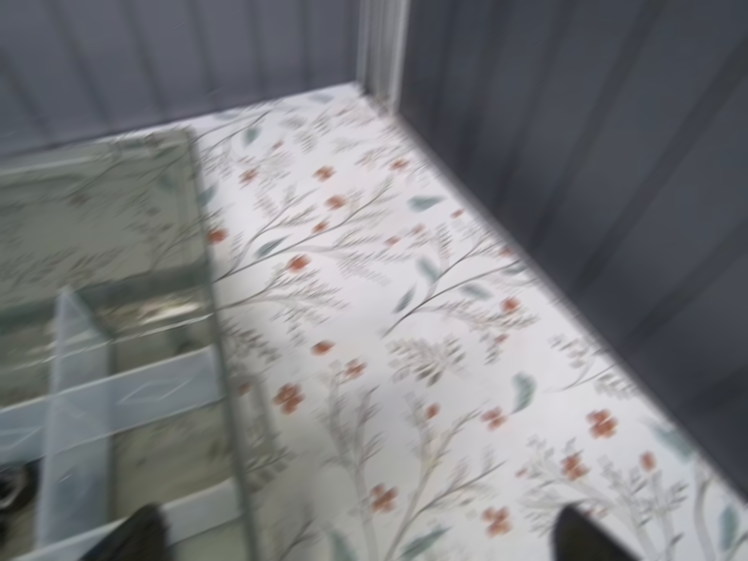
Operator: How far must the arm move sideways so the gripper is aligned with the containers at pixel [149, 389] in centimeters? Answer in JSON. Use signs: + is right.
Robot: {"right_cm": -10.8}
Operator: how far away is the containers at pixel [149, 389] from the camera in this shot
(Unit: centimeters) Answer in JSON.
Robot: {"estimate_cm": 20.4}
